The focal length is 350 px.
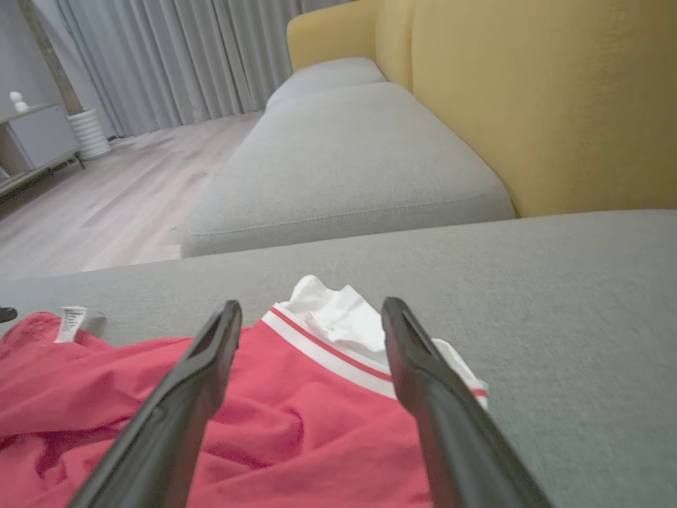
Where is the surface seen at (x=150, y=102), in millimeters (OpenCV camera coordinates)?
(-1883, -1519, 3430)

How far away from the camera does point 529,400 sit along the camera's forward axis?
203 mm

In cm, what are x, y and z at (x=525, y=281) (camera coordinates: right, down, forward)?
(15.1, 2.3, 29.4)

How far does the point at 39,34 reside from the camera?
248.0 cm

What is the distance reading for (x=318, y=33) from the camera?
2.56 meters

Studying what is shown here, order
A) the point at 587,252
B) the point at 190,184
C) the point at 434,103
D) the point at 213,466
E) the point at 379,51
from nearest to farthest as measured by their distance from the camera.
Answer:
the point at 213,466
the point at 587,252
the point at 434,103
the point at 190,184
the point at 379,51

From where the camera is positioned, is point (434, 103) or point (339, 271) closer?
point (339, 271)

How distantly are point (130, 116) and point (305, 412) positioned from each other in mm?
4198

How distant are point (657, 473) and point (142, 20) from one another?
13.568ft

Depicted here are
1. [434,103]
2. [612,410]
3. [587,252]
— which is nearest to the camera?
[612,410]

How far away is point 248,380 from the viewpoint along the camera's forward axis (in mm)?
202

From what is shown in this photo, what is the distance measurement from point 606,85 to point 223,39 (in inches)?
139.97

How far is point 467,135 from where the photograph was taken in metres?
0.80

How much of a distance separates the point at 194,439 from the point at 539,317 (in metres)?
0.26

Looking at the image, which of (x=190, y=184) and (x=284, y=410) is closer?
(x=284, y=410)

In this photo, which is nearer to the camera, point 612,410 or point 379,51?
point 612,410

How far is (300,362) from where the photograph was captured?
0.22 m

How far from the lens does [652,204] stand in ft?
1.52

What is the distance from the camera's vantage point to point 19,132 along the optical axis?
6.787 ft

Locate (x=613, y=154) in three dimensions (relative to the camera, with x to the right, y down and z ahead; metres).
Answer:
(0.334, -0.120, 0.454)

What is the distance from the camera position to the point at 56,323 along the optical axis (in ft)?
0.98

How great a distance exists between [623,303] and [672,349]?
45 millimetres

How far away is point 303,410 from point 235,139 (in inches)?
106.03
